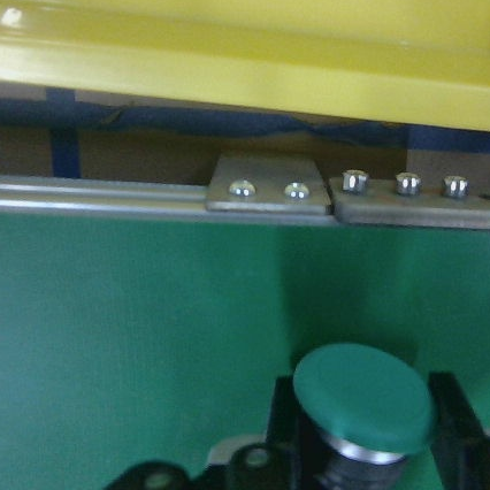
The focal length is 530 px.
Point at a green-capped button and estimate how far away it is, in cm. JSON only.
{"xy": [364, 397], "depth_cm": 13.3}
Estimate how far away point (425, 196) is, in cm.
14.9
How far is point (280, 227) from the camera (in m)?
0.141
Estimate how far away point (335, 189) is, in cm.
14.9
